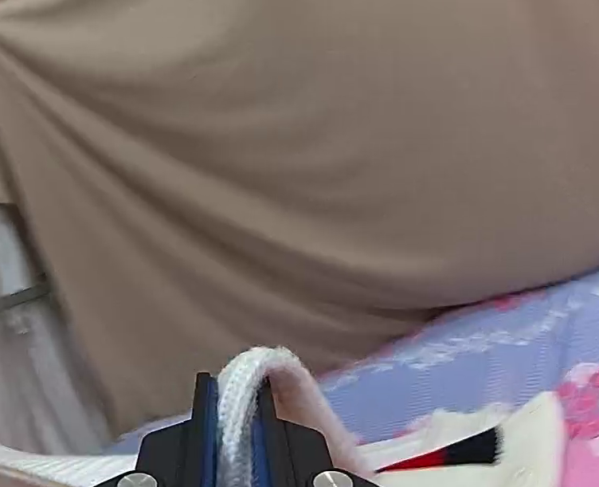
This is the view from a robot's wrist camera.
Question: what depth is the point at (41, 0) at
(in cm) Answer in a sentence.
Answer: Measured from the camera, the point at (41, 0) is 81.9 cm away.

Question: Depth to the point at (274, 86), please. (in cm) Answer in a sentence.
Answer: Measured from the camera, the point at (274, 86) is 67.6 cm away.

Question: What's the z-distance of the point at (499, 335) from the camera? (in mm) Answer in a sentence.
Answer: The distance between the lens and the point at (499, 335) is 610 mm.

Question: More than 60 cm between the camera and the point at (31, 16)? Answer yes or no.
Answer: Yes

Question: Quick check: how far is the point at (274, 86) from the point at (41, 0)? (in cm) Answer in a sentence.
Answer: The 3D distance between the point at (274, 86) and the point at (41, 0) comes to 57.1 cm.

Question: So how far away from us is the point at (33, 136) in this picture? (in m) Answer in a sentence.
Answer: The camera sees the point at (33, 136) at a depth of 0.954 m.

